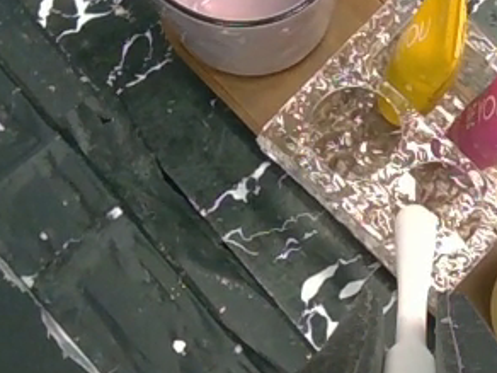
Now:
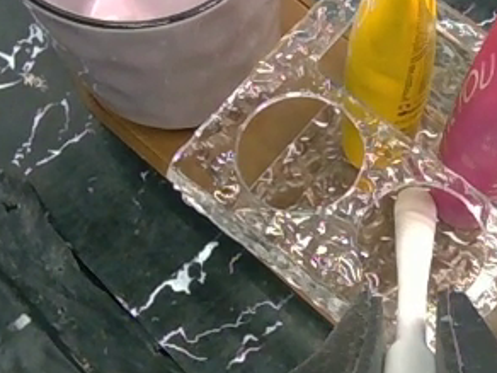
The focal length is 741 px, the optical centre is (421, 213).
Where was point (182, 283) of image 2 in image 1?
[241, 193]
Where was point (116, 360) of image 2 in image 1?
[186, 246]
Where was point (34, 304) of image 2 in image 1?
[123, 198]
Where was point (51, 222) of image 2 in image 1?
[140, 136]
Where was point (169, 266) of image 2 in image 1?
[231, 179]
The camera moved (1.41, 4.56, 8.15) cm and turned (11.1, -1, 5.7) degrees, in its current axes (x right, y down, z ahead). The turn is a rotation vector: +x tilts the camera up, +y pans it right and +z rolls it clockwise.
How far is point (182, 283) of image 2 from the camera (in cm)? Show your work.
Match in image 1: (241, 193)
Lens distortion: small
Without the rotation = (241, 193) rotated by (-11.1, 1, -5.7) degrees = (258, 355)
Shift in x = 258 - 182 = 76 px
Pixels from centre = 258 - 421 = -163 px
Depth = (focal length · move right - pixels from centre · move ahead) / shift = (741 · 1.41 - (-163) · 8.15) / 76 = (1044.81 - (-1328.45)) / 76 = 2373.26 / 76 = 31.2 cm
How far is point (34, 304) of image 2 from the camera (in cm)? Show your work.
Match in image 1: (123, 198)
Lens distortion: small
Without the rotation = (123, 198) rotated by (-11.1, 1, -5.7) degrees = (140, 372)
Shift in x = 140 - 34 = 106 px
Pixels from centre = 140 - 421 = -281 px
Depth = (focal length · move right - pixels from centre · move ahead) / shift = (741 · 1.41 - (-281) · 8.15) / 106 = (1044.81 - (-2290.15)) / 106 = 3334.96 / 106 = 31.5 cm
